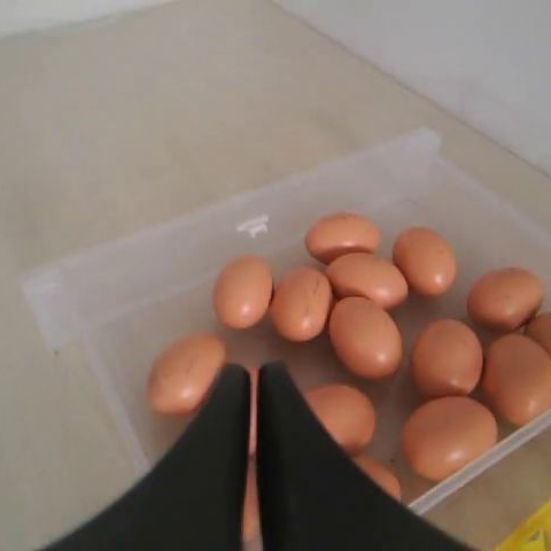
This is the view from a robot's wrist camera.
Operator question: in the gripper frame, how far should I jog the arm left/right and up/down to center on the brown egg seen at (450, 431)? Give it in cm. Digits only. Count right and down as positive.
(+10.6, +12.9)
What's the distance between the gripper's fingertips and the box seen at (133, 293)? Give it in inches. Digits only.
12.4
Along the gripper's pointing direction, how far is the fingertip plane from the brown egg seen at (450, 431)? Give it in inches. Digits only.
6.1
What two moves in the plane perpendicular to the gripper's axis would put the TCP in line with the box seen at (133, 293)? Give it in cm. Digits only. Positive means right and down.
(-9.1, +10.4)
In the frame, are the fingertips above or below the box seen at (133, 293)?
below
